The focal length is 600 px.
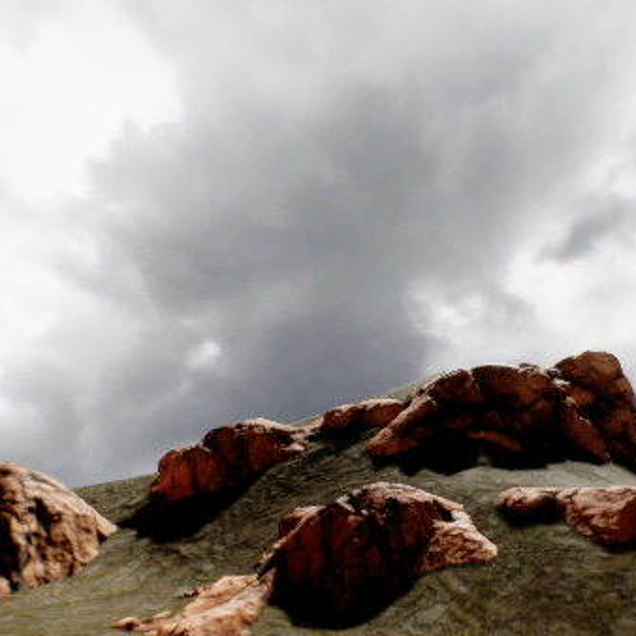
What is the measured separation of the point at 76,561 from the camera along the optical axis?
24.9 metres

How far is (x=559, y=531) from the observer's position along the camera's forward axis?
16.4 metres

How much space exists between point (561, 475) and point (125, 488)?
27046mm

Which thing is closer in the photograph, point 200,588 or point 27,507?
point 200,588

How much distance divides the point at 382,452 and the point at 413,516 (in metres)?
7.29

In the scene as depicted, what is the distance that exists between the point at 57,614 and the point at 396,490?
447 inches

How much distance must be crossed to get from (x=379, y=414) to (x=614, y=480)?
11596 millimetres

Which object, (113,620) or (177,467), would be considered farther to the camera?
(177,467)

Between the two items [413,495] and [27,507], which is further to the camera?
[27,507]

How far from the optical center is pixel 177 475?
1242 inches

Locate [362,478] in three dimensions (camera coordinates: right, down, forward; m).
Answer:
(1.93, 6.92, 24.35)

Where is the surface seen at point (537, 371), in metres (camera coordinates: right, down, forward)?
(10.88, 2.87, 28.27)

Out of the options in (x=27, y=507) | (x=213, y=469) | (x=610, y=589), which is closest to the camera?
(x=610, y=589)

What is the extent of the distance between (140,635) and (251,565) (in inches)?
192

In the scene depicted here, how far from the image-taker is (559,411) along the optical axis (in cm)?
2767

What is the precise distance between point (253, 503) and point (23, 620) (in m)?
9.81

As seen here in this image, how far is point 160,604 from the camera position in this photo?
63.8 feet

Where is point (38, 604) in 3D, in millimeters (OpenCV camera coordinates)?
(-9129, 9783, 20503)

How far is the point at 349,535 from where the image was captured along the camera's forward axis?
59.5 feet

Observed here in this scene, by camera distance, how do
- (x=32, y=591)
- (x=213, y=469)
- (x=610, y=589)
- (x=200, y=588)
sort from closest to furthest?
(x=610, y=589) → (x=200, y=588) → (x=32, y=591) → (x=213, y=469)

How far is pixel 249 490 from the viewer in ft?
91.5

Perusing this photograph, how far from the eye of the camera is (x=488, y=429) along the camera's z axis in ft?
83.4

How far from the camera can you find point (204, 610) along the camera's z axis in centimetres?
1804
